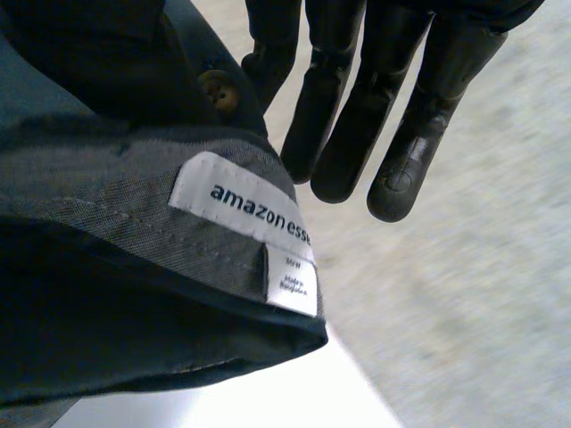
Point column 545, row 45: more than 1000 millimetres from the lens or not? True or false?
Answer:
False.
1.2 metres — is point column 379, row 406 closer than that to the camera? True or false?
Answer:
True.
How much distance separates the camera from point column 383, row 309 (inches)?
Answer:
21.4 inches.
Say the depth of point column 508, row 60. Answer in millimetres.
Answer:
474 millimetres.
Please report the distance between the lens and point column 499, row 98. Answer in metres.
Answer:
0.480 metres.
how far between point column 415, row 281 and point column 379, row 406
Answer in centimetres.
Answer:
19.8 centimetres.
